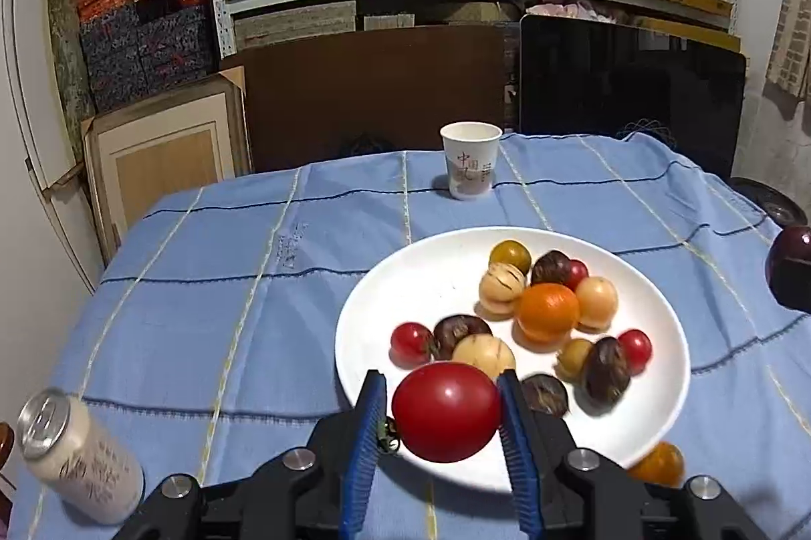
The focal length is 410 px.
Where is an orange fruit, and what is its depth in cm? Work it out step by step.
Pixel: (547, 309)
Edges: (515, 313), (579, 313)
Size in pixels = 579 - 515 = 64 px
Actual size ~ 4.7 cm
Depth = focal length * actual size / size in pixels = 410 * 4.7 / 64 = 30.1 cm
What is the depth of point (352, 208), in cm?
49.1
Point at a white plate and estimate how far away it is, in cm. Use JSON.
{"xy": [424, 283], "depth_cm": 35.2}
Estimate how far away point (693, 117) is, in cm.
125.4
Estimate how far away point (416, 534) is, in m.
0.203
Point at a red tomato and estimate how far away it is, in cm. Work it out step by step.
Pixel: (446, 406)
Edges: (396, 426), (498, 397)
Size in pixels = sqrt((498 - 396)**2 + (426 - 397)**2) = 106 px
Actual size ~ 2.8 cm
Depth = focal length * actual size / size in pixels = 410 * 2.8 / 106 = 10.8 cm
